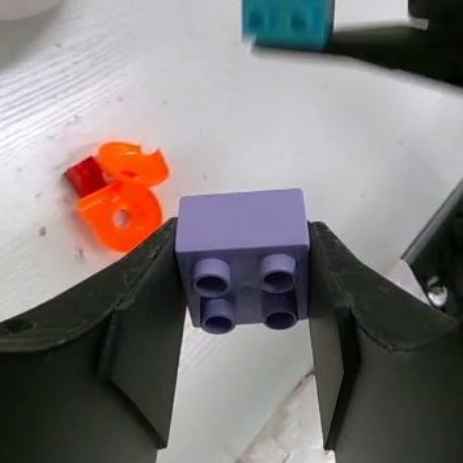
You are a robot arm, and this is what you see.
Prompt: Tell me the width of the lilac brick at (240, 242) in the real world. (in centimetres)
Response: about 3.1 cm

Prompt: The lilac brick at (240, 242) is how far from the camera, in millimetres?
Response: about 121 mm

